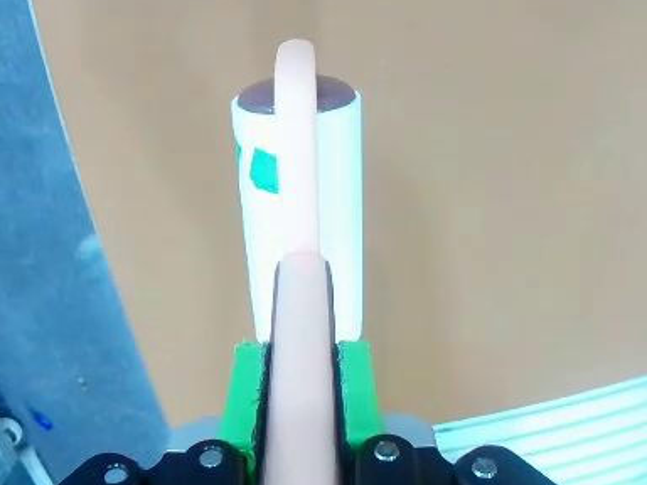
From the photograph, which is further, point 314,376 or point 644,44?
point 644,44

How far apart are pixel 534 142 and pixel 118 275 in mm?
335

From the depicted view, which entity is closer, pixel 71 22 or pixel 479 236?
pixel 71 22

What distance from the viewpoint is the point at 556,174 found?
0.437m

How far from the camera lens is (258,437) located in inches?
4.66

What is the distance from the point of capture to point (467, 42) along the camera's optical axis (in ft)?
1.324

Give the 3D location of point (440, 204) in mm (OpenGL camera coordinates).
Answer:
(87, 28, -448)

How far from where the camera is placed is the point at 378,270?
46.6cm

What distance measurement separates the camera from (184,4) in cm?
39.5

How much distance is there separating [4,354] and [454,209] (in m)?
1.425

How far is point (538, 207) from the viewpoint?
0.447m

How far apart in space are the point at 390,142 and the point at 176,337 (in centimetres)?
23.0

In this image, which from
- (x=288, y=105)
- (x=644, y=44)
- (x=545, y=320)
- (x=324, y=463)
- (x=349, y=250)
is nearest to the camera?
(x=324, y=463)

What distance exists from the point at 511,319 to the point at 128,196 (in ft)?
1.043

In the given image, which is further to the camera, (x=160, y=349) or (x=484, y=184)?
(x=160, y=349)

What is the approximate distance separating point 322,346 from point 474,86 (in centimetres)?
32.6

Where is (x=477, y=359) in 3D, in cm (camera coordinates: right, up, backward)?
(12.9, -9.8, -49.4)

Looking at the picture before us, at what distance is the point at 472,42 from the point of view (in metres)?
0.403

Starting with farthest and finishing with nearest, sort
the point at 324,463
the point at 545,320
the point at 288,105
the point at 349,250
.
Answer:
the point at 545,320 > the point at 349,250 > the point at 288,105 > the point at 324,463

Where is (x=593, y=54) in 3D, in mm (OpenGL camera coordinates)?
(199, 135, -403)

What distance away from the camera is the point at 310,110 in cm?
15.8

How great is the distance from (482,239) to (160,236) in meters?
0.246

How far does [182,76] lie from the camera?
414 millimetres
